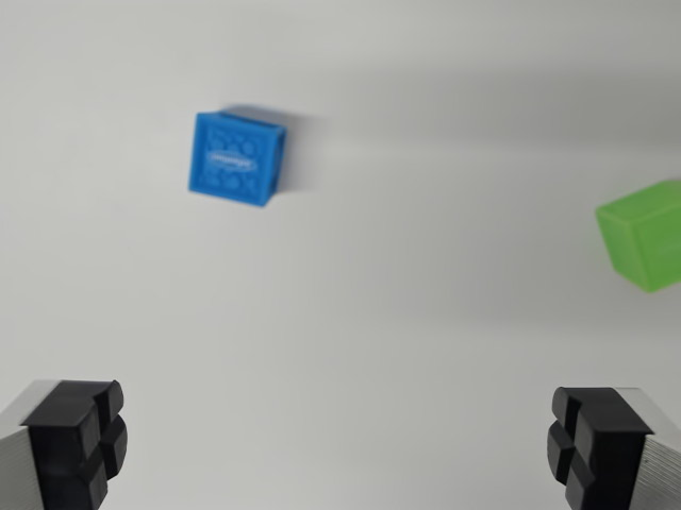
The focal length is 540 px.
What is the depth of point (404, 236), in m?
0.427
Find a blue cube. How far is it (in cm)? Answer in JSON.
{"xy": [238, 157], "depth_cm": 36.5}
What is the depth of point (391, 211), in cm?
42.1
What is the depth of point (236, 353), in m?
0.461
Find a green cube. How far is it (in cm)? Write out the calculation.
Pixel: (644, 234)
Edges: (638, 190), (638, 286)
Size in the image = 286 - 190 = 96 px
True size ≈ 7.1 cm
Distance = focal length * true size / size in the image = 540 * 7.1 / 96 = 39.9 cm
